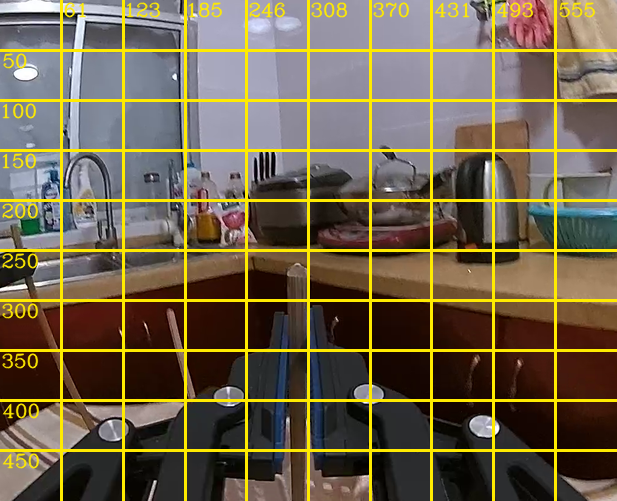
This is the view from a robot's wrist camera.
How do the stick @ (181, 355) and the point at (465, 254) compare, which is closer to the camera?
Should be the stick @ (181, 355).
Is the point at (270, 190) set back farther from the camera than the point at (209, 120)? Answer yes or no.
No
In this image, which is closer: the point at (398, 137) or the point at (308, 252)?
It looks like the point at (308, 252) is nearer.
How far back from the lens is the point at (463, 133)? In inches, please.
Estimated at 43.2 inches.
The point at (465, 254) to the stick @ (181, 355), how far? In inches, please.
24.2 inches
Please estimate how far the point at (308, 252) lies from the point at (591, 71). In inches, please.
About 37.5 inches, straight-line.
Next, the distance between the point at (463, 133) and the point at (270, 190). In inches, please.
26.1 inches
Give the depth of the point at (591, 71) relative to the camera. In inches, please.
26.1 inches, roughly.
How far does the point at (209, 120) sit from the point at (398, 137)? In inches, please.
~33.4 inches
